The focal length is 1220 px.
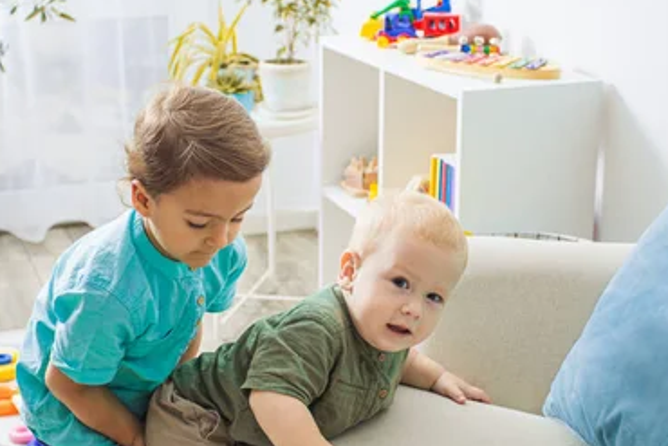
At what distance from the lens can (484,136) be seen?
8.13 ft

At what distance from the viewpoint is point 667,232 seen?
5.53 feet

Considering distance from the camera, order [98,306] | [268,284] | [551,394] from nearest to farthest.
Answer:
1. [98,306]
2. [551,394]
3. [268,284]

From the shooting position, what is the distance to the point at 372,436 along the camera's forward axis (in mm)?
1705

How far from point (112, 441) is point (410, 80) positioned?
133 centimetres

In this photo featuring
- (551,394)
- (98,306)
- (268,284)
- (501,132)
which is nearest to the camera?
(98,306)

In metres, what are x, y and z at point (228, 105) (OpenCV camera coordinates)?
(-0.13, -0.15, 1.55)

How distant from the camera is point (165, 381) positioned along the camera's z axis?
1.68 metres

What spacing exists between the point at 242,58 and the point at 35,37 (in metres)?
0.93

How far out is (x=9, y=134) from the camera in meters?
3.98

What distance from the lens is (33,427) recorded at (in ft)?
5.44

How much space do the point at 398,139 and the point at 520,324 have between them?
3.51 feet

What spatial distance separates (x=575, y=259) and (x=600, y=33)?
31.3 inches

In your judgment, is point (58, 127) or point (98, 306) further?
point (58, 127)

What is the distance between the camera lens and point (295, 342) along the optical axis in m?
1.61

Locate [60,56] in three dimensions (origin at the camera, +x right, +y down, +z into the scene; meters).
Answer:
(-0.89, -0.54, 3.96)

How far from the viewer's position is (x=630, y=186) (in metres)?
2.50

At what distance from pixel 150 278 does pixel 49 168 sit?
8.63ft

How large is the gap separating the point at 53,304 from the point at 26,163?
2615 millimetres

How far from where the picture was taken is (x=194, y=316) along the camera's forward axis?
1.66 meters

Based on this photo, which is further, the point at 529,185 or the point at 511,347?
the point at 529,185

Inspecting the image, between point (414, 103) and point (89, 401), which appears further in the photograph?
point (414, 103)

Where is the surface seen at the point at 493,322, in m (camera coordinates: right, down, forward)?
(0.25, 0.16, 1.91)
